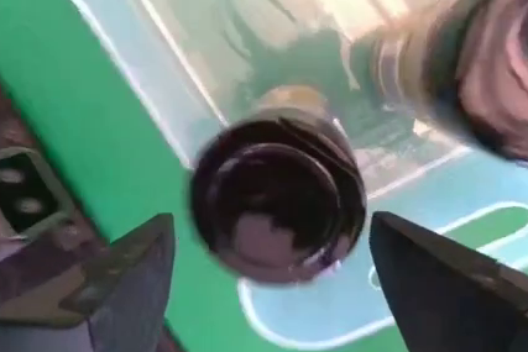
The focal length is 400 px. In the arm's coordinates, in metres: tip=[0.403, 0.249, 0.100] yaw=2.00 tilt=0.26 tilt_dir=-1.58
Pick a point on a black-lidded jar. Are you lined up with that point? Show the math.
Black-lidded jar: pixel (276, 188)
Spot straight below the gripper: (275, 228)
Error right in the image ≈ 0.002 m
Error up in the image ≈ 0.014 m
Image right, in the arm's axes = (cos(yaw), sin(yaw)) = (cos(2.00), sin(2.00)) = (-0.416, 0.909)
Image up, in the arm's axes = (-sin(yaw), cos(yaw)) = (-0.909, -0.416)
Move = error right · image right + error up · image up = 0.002 · (-0.416, 0.909) + 0.014 · (-0.909, -0.416) = (-0.014, -0.004) m
Goal = tip + move = (0.403, 0.249) + (-0.014, -0.004) = (0.389, 0.245) m
Length of the move = √((-0.014)² + (-0.004)²) = 0.015 m
Lined up (within 0.02 m)? 0.015 < 0.02, so yes
